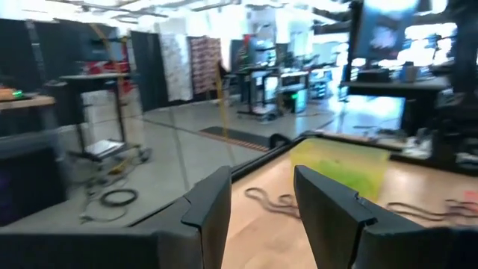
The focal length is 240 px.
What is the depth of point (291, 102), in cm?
479.6
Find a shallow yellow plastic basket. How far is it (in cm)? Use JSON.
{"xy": [364, 159], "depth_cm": 54.9}
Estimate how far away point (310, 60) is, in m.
4.828
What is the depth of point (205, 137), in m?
3.611
